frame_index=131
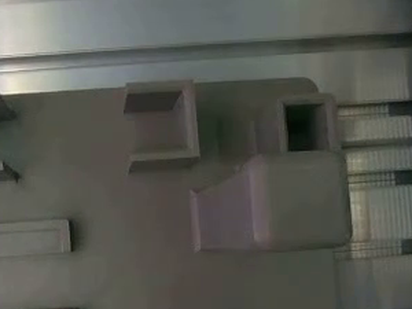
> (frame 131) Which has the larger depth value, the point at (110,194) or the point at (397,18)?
The point at (397,18)
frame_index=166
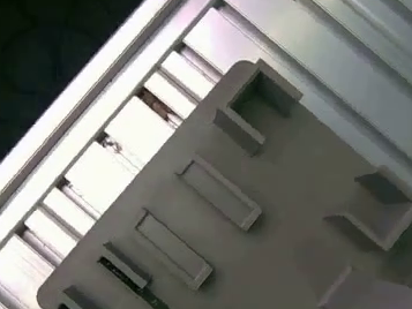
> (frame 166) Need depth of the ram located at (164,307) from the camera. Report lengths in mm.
275 mm
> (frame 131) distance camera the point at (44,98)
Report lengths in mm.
292 mm
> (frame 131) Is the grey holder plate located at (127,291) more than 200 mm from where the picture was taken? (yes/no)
Yes
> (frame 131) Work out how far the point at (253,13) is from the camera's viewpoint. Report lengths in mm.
329 mm
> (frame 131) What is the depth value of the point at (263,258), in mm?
302 mm
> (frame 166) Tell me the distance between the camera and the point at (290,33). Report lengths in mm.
317 mm
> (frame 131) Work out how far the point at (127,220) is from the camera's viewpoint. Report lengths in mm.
289 mm
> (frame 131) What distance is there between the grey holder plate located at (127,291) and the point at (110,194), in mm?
53 mm
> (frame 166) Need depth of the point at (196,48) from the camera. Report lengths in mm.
313 mm
